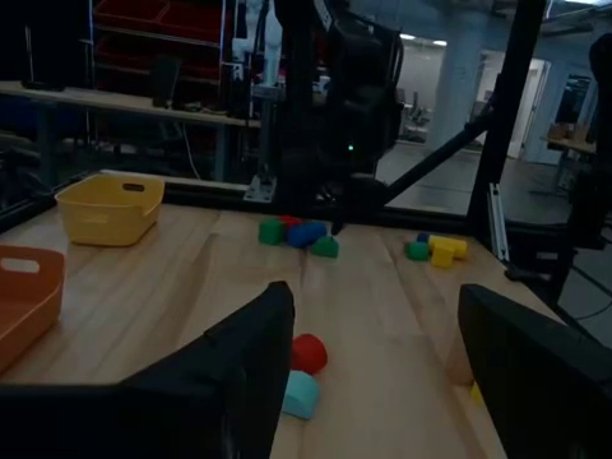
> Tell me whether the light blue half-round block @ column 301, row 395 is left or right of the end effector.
Left
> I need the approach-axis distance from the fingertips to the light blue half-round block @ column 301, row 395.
15.7 cm
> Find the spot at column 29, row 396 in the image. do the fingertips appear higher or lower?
Higher
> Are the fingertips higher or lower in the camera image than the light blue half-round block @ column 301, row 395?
Higher
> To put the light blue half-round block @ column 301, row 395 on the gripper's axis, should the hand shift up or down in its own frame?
Down
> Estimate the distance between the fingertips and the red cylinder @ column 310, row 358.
27.1 cm
